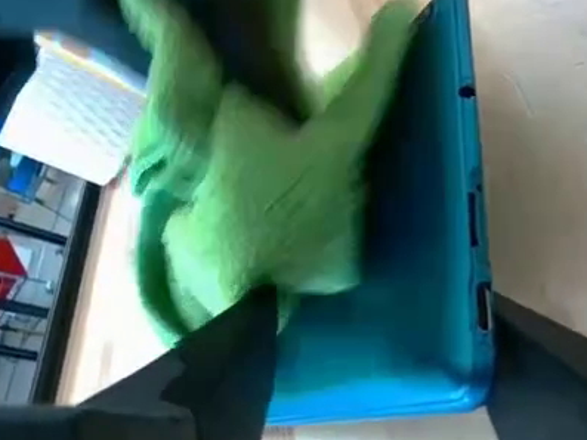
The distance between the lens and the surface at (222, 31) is 11 centimeters.
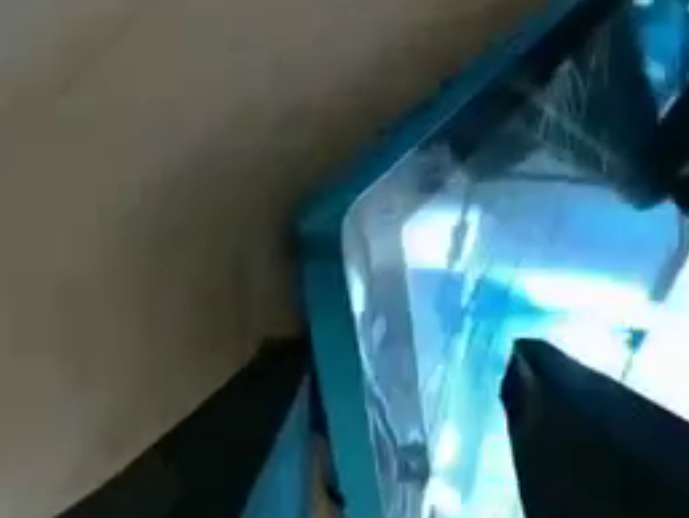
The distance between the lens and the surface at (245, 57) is 13 centimeters.
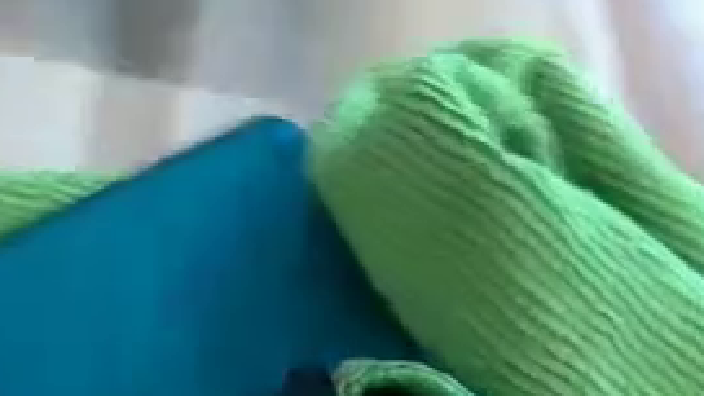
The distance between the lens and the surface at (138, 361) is 11 centimeters.
